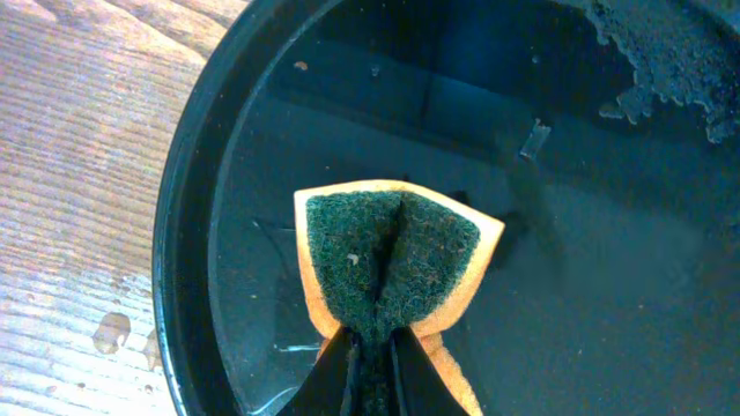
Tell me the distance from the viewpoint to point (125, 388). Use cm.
16.8 cm
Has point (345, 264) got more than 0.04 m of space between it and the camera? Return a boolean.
True
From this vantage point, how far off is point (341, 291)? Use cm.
9.4 cm
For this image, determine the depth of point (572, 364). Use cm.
18.6 cm
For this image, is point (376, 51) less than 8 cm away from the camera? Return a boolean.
False
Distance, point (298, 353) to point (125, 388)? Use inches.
3.1 in
